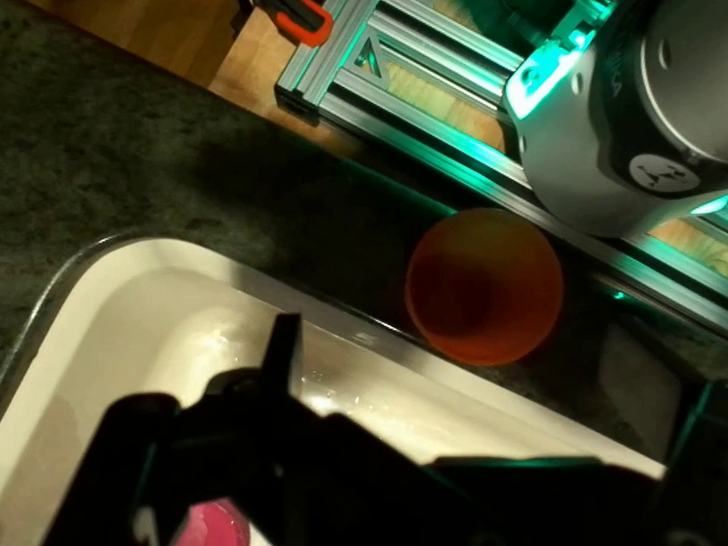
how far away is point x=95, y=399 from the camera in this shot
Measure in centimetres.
43.8 cm
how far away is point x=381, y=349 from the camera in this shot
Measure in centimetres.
36.7 cm
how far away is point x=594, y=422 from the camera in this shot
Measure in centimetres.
36.1 cm
